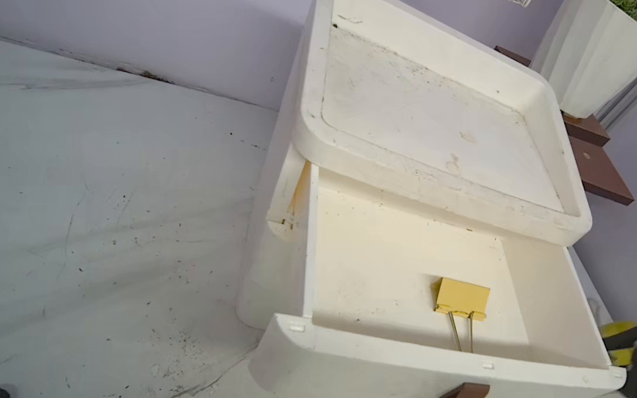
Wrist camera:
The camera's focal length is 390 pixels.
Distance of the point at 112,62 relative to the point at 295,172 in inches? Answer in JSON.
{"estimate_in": 18.0}
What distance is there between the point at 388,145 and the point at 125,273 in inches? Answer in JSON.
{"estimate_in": 12.0}
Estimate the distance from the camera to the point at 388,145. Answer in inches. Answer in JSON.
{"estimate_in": 12.1}
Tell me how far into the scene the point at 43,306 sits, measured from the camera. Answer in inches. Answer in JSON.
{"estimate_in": 15.5}
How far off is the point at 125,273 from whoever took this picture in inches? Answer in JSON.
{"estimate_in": 17.2}
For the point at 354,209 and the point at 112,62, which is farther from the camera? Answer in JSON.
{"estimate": "point at 112,62"}
